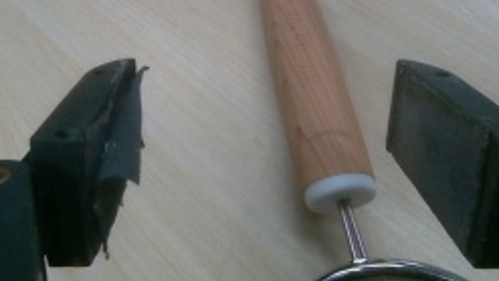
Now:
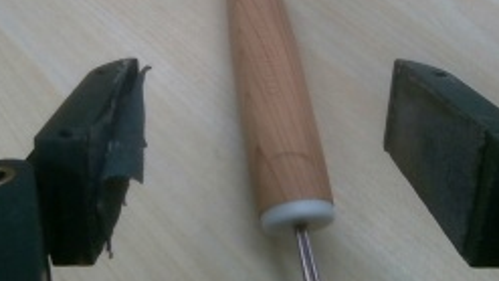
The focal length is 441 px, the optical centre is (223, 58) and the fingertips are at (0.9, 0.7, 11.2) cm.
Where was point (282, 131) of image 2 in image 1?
[320, 112]
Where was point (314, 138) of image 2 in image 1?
[352, 118]
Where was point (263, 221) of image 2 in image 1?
[306, 196]
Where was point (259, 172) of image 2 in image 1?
[300, 151]
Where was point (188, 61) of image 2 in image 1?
[225, 57]
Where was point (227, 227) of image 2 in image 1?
[270, 210]
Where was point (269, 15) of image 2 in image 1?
[302, 8]
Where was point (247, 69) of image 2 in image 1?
[283, 58]
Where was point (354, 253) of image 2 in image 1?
[398, 234]
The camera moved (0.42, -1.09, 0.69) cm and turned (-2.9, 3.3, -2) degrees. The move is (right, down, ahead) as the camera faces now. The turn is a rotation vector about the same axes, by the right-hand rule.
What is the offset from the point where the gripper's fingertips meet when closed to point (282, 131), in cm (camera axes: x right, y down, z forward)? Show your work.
In image 1: (320, 112)
Lens distortion: small
With the camera's turn undone = (320, 112) rotated by (2.9, -3.3, 2) degrees = (292, 92)
Shift in y = 92 − 131 = -39 px
Pixels from centre = 92 − 58 = 34 px
Depth = (focal length × move down − pixels from centre × move ahead) / shift = (441 × (-1.09) − 34 × 0.69) / (-39) = (-480.69 − 23.46) / (-39) = -504.15 / (-39) = 12.9 cm
Right of the camera = (x − centre x) × depth / focal length = (282 − 223) × 12.9 / 441 = 1.7 cm
Down from the camera = (y − centre y) × depth / focal length = (131 − 58) × 12.9 / 441 = 2.1 cm
From the fingertips = (right, down, depth) − fingertips = (1.7, 2.1, 12.9) − (0.9, 0.7, 11.2) = (0.8, 1.4, 1.7) cm
Would closing now pinch that exact spot? no
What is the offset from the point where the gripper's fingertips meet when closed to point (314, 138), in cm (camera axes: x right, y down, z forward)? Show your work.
In image 1: (352, 118)
Lens distortion: small
With the camera's turn undone = (352, 118) rotated by (2.9, -3.3, 2) degrees = (322, 99)
Shift in y = 99 − 138 = -39 px
Pixels from centre = 99 − 58 = 41 px
Depth = (focal length × move down − pixels from centre × move ahead) / shift = (441 × (-1.09) − 41 × 0.69) / (-39) = (-480.69 − 28.29) / (-39) = -508.98 / (-39) = 13.1 cm
Right of the camera = (x − centre x) × depth / focal length = (314 − 223) × 13.1 / 441 = 2.7 cm
Down from the camera = (y − centre y) × depth / focal length = (138 − 58) × 13.1 / 441 = 2.4 cm
From the fingertips = (right, down, depth) − fingertips = (2.7, 2.4, 13.1) − (0.9, 0.7, 11.2) = (1.8, 1.7, 1.9) cm
Would closing now pinch that exact spot? no
